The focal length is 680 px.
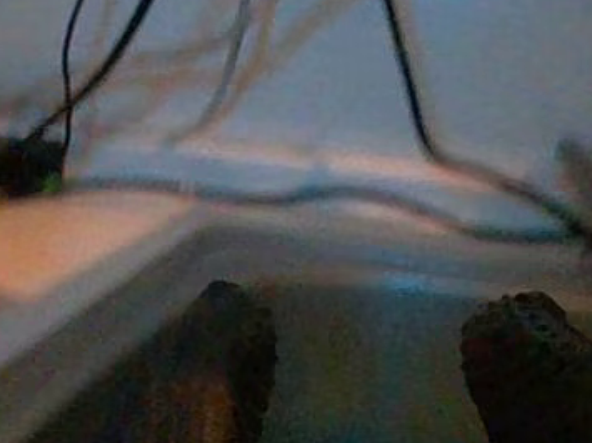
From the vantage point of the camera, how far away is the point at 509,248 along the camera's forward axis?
42.1cm

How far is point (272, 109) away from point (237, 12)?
6.8cm

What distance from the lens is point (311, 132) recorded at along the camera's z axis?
0.479 m

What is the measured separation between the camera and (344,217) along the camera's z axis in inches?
18.11

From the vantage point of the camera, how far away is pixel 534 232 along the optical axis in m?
0.429

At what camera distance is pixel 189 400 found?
0.070 m

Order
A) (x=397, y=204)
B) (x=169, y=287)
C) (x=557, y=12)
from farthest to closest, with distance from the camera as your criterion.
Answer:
(x=397, y=204) > (x=557, y=12) > (x=169, y=287)

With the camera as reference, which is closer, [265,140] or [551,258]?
[551,258]

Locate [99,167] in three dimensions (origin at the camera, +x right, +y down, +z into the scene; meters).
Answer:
(-0.147, -0.040, 0.513)

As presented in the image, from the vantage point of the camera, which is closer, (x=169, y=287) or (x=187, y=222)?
(x=169, y=287)

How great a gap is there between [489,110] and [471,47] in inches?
1.63

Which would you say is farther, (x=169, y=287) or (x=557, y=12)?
(x=557, y=12)

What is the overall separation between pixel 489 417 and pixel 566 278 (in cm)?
32.0

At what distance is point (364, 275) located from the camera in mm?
388

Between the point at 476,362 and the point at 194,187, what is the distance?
41.3 centimetres

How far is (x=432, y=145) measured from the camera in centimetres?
44.9

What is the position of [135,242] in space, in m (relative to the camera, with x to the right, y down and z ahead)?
(-0.096, 0.013, 0.411)

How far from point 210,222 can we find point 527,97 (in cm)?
21.8

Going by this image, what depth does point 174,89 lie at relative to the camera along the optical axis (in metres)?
0.496

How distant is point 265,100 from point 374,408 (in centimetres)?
22.5

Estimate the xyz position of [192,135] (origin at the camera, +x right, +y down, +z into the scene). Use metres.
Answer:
(-0.076, -0.063, 0.506)

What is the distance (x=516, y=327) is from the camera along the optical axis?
0.293 feet

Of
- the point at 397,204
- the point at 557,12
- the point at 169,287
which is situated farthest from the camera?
the point at 397,204
